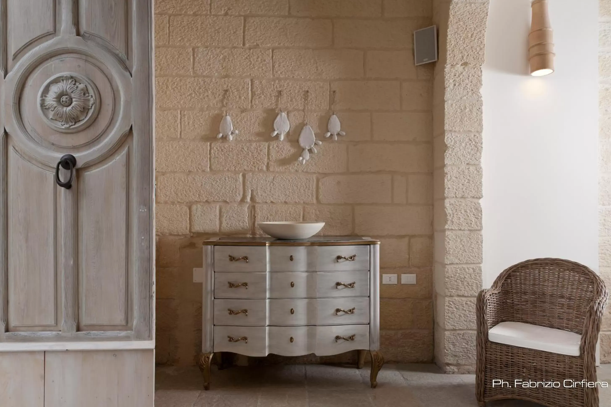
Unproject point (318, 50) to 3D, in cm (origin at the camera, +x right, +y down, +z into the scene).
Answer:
(10, -116, 324)

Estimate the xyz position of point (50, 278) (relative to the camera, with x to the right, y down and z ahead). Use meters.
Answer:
(-1.13, 0.33, 1.91)

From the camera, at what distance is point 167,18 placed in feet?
10.5

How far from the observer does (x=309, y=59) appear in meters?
3.23

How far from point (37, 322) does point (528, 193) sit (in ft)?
10.4

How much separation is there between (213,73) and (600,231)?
10.4 ft

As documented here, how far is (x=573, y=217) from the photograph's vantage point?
3.13m

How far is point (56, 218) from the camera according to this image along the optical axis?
1907 millimetres

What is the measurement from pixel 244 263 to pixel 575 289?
6.59 feet

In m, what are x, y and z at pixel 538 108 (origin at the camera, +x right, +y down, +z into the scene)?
(1.73, -0.70, 3.15)

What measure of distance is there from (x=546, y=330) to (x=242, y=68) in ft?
8.79

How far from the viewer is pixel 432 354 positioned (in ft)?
10.7

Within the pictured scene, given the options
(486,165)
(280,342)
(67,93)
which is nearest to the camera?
(67,93)

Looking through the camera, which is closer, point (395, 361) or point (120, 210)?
point (120, 210)

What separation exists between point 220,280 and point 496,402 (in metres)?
1.84

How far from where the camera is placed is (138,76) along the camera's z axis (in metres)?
1.90

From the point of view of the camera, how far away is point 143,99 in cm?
191

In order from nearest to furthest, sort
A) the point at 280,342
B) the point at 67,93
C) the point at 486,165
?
1. the point at 67,93
2. the point at 280,342
3. the point at 486,165

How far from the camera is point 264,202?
3.22m

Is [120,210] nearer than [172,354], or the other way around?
[120,210]

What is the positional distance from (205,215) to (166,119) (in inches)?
30.7

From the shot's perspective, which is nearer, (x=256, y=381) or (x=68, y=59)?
(x=68, y=59)

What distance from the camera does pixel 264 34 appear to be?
10.6 ft
